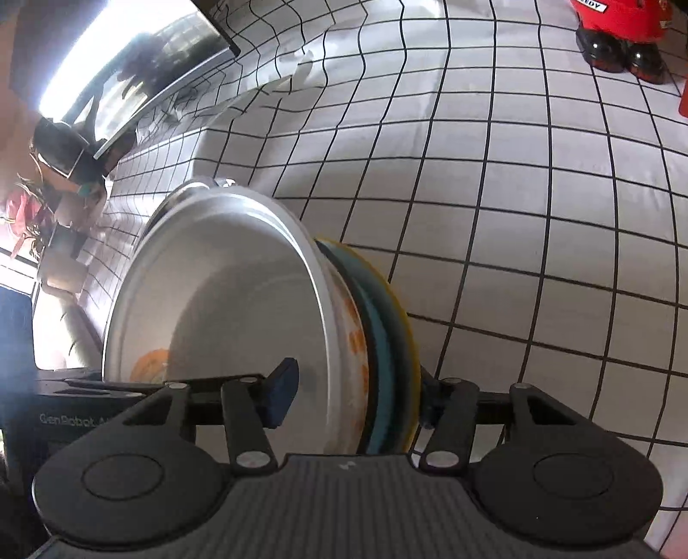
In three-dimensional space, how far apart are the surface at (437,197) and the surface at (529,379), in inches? Roughly 5.1 inches.
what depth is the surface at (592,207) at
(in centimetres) 15.3 centimetres.
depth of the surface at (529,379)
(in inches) Close to 5.9 inches.
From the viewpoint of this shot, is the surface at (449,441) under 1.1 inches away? no
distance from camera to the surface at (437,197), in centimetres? Looks like 20.8 centimetres.
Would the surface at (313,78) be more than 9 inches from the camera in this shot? yes
